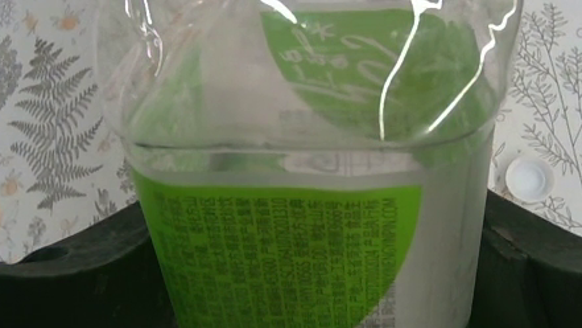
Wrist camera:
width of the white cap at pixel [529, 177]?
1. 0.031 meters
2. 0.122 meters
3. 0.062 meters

1

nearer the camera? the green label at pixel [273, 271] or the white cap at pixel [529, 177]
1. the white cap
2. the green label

2

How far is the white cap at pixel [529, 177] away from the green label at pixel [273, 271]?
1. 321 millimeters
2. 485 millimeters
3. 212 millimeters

1

